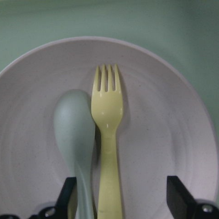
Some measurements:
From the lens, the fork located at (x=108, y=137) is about 17.8 cm away.
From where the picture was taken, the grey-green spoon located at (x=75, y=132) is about 16.9 cm away.
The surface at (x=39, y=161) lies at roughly 18.6 cm from the camera.
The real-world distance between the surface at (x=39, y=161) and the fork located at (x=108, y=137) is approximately 6.6 cm.
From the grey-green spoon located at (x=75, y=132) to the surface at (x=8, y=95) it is 6.2 cm.
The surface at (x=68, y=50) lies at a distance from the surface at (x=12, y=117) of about 7.4 cm.
